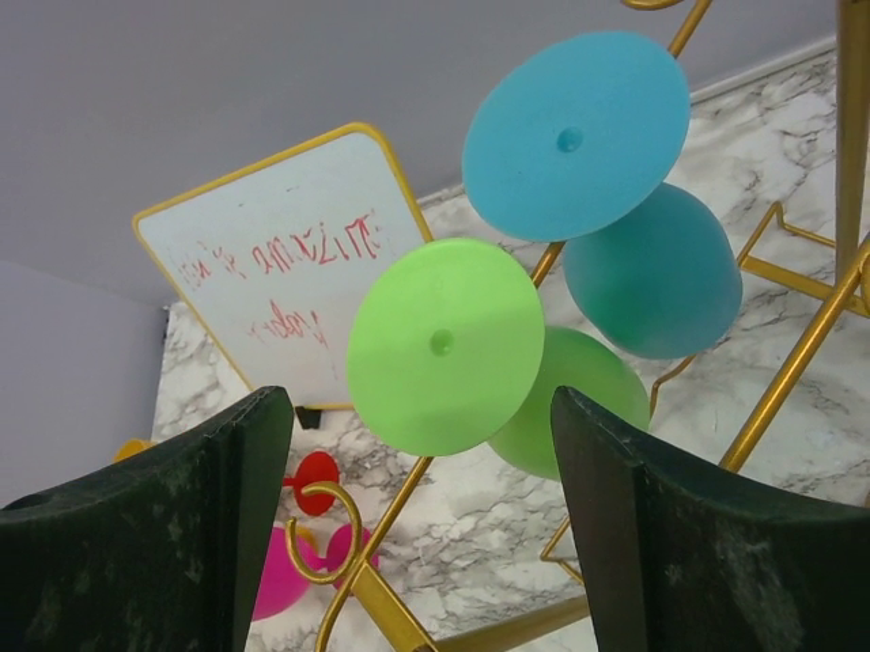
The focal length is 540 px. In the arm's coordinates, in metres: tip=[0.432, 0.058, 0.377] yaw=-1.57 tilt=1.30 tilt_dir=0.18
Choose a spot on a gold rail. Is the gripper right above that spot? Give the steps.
Gold rail: pixel (388, 523)
Where the gripper would land: (458, 413)
Gap right in the picture ~ -0.038 m
Gap up in the picture ~ -0.031 m
Picture right, in the arm's axes = (cos(yaw), sin(yaw)) = (cos(-1.57), sin(-1.57)) = (0.001, -1.000)
Picture up, in the arm's axes = (-sin(yaw), cos(yaw)) = (1.000, 0.001)
Move = gap right * picture right + gap up * picture up = -0.038 * (0.001, -1.000) + (-0.031) * (1.000, 0.001) = (-0.031, 0.038) m
New position = tip + move = (0.432, 0.058) + (-0.031, 0.038) = (0.401, 0.096) m
Length of the move = sqrt((-0.031)**2 + 0.038**2) = 0.049 m
Lined up (within 0.02 m)? 0.049 >= 0.02, so no
